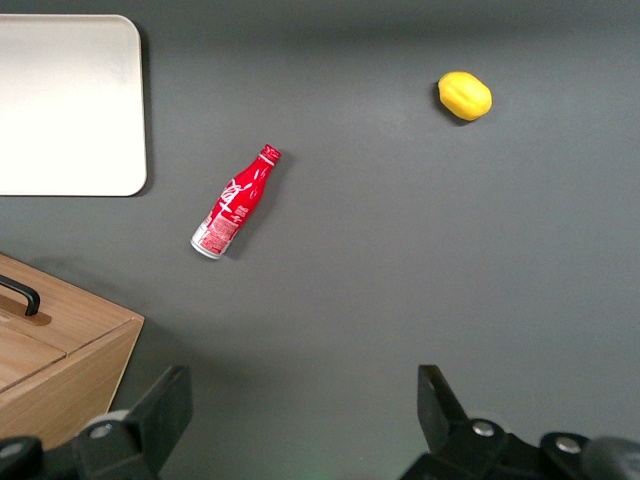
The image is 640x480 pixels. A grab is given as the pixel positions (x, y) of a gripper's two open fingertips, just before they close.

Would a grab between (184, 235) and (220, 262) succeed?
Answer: No

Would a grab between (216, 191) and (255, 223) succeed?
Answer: Yes

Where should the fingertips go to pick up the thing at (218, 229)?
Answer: [[221, 187], [259, 214]]

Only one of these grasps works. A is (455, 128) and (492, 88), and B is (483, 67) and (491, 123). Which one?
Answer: A

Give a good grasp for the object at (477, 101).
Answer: [[440, 76], [482, 118]]

